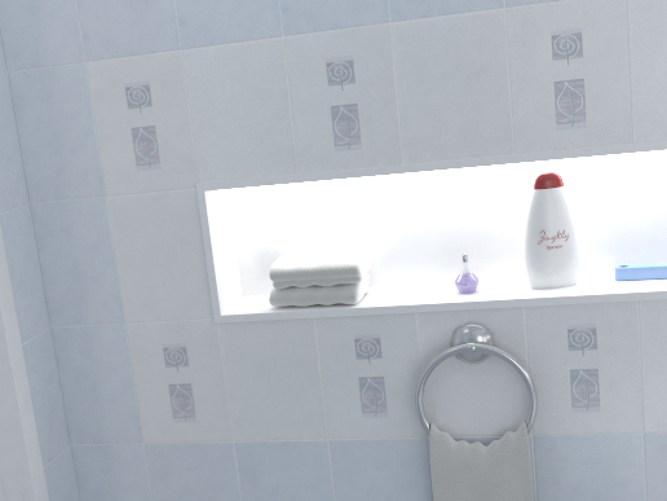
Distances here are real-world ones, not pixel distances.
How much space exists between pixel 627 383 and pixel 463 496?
0.47 meters

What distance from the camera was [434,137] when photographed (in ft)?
8.85

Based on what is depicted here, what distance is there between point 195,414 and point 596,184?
3.79 ft

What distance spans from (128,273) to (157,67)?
0.52 m

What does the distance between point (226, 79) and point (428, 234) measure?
0.64 meters

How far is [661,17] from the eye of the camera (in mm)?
2553

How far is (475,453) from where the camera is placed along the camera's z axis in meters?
2.77

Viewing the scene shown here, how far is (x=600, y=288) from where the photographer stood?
2749 millimetres

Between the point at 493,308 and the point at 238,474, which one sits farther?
the point at 238,474

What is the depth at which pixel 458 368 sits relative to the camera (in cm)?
280

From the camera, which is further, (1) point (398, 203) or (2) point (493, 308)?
(1) point (398, 203)

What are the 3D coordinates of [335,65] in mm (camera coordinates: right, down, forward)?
(2, -427, 2709)

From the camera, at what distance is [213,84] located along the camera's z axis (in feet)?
9.10

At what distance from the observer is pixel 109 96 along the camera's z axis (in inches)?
112

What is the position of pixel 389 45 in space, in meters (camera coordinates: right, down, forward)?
(0.13, -0.46, 2.68)

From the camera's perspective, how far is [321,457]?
9.56 ft

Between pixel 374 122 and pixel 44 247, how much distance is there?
924 millimetres

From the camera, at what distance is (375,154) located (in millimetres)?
2731

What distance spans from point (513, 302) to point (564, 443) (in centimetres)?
37

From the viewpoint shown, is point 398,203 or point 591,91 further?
point 398,203

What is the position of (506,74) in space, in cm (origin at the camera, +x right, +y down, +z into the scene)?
(38, -39, 264)
